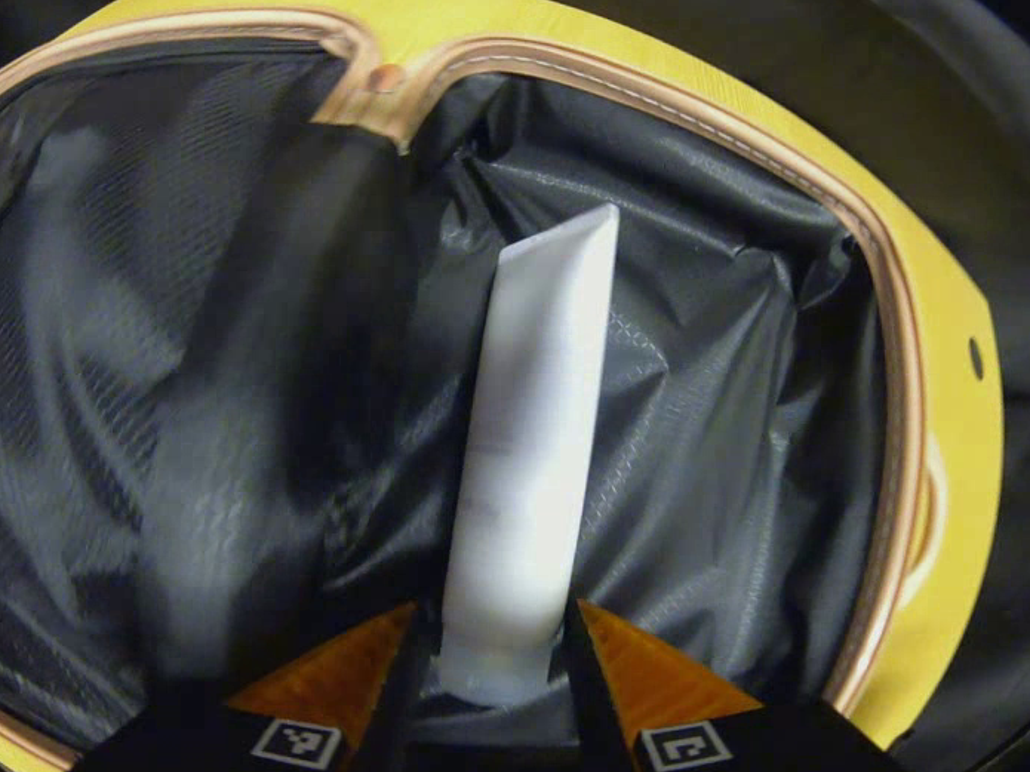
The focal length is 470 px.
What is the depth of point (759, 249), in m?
0.216
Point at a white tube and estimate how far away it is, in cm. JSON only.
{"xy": [522, 574], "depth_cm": 13.3}
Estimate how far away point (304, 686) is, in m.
0.081
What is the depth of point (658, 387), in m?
0.195
